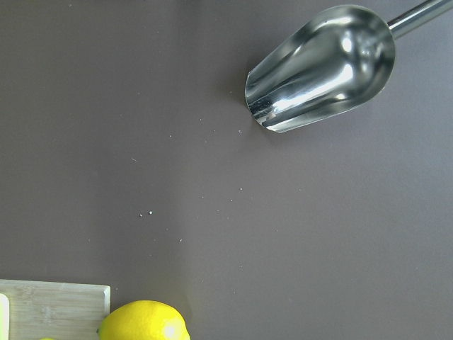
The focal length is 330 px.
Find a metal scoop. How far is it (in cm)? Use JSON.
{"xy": [335, 63], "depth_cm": 32.4}
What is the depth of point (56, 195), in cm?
35.7
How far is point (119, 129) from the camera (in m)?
0.35
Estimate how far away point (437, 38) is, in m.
0.35
